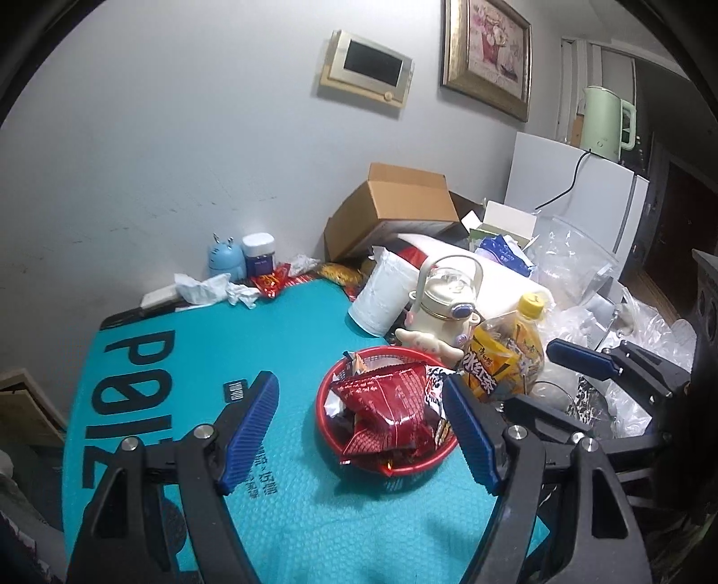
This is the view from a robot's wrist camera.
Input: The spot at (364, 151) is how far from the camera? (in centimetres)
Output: 61.8 cm
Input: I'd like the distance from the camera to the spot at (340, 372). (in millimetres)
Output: 339 mm
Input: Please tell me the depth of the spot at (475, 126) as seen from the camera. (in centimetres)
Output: 73.0 cm
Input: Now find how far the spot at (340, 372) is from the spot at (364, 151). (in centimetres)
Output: 54.9 cm
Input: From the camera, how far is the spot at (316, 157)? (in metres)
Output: 0.571 m
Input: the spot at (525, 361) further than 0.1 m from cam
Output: Yep
